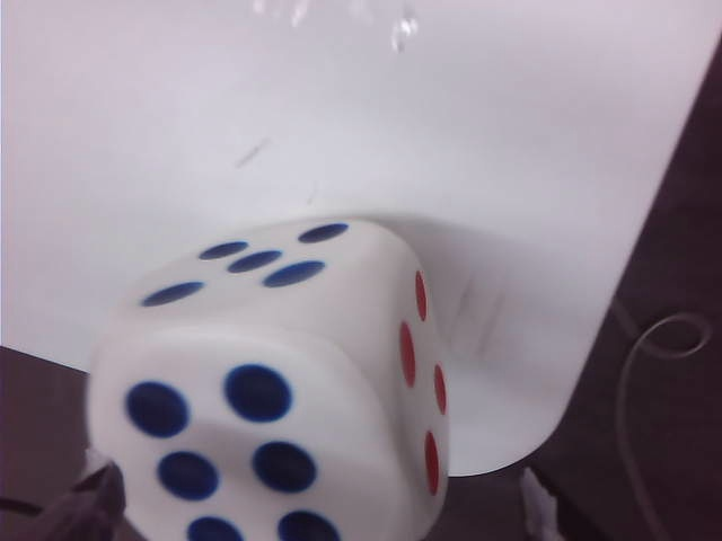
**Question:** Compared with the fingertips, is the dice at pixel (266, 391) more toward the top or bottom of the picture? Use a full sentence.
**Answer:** The dice at pixel (266, 391) is closer to the top edge than the fingertips.

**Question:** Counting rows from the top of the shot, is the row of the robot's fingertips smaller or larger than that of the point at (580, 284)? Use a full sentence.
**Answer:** The row number is larger for the robot's fingertips.

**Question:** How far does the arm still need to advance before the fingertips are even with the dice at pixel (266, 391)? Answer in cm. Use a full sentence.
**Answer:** Along the tool axis, the dice at pixel (266, 391) sits beyond the tool tip by 1.6 cm.

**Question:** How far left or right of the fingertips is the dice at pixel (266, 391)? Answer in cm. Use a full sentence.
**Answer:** The left/right displacement of the dice at pixel (266, 391) relative to the tool tip is 1.2 cm left.

